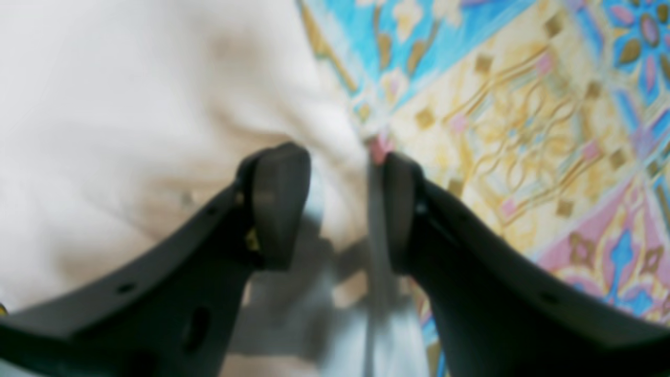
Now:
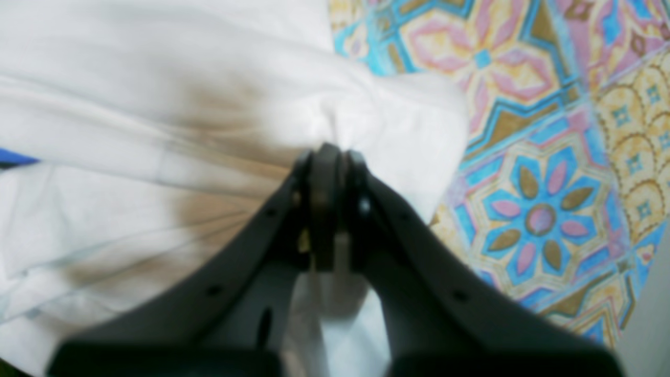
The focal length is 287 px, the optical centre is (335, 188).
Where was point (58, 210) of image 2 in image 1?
out of view
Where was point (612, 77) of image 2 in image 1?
out of view
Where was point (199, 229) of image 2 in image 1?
out of view
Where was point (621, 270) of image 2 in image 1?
out of view
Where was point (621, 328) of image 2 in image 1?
out of view
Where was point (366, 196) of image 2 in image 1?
on the gripper
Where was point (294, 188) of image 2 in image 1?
on the gripper
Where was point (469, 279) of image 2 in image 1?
on the gripper
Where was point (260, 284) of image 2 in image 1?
on the gripper
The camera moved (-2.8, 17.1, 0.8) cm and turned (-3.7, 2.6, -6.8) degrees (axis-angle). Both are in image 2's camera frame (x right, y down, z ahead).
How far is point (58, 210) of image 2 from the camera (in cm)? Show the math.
Match in image 1: out of view, so can't triangulate
Depth by eye ≈ 12.0 cm
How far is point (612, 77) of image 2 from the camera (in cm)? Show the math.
Match in image 1: out of view, so can't triangulate
Depth by eye ≈ 14.8 cm
